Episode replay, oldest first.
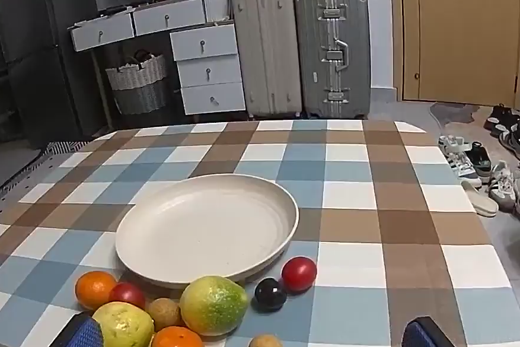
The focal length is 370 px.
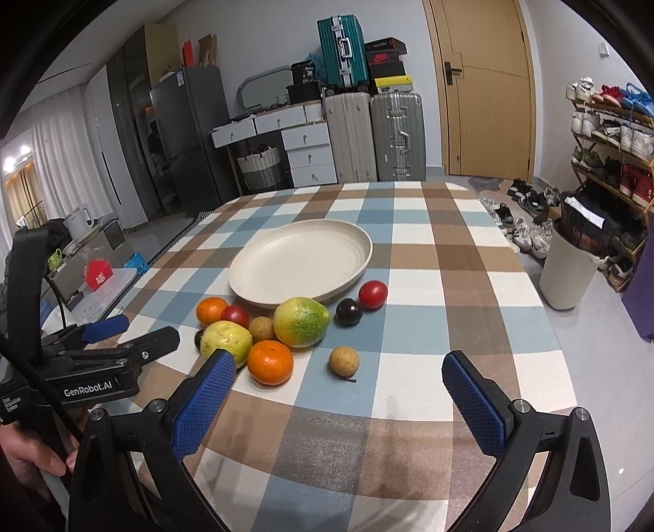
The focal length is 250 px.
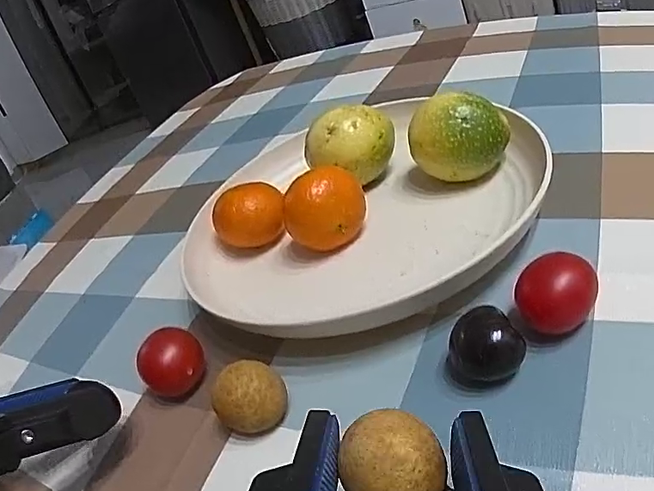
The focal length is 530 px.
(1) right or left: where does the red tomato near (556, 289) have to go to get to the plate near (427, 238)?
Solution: left
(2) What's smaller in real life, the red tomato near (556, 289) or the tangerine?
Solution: red tomato
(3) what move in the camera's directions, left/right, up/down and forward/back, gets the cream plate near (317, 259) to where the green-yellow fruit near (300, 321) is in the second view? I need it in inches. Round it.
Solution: 0 left, then 3 down, then 5 back
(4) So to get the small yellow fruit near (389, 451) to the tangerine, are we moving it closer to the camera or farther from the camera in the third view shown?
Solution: farther
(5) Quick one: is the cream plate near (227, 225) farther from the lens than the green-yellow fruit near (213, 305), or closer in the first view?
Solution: farther
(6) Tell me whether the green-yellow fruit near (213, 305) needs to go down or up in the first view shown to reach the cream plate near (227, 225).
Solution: up
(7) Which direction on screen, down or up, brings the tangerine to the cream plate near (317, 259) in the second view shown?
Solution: up
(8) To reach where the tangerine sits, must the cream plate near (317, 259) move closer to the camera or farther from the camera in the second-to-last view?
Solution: closer
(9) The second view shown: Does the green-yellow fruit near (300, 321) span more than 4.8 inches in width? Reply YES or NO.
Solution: NO
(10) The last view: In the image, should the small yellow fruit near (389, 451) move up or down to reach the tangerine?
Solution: up
